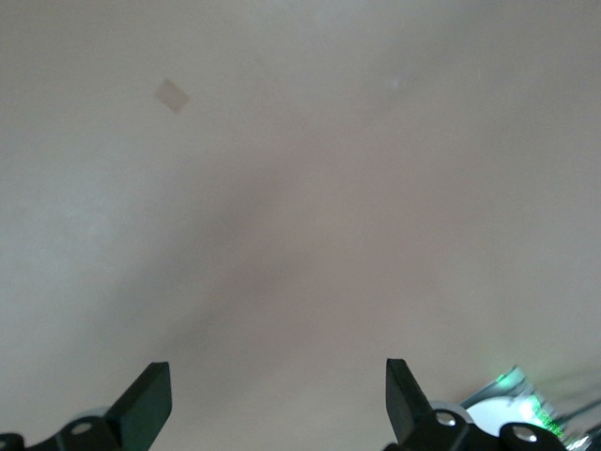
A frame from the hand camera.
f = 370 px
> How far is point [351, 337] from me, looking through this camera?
About 0.532 m.
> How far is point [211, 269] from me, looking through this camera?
About 0.465 m.
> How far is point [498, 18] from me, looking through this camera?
About 0.390 m.
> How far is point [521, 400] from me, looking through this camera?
About 0.613 m.
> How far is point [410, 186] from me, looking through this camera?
About 0.453 m.
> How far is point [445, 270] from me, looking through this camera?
About 0.505 m.
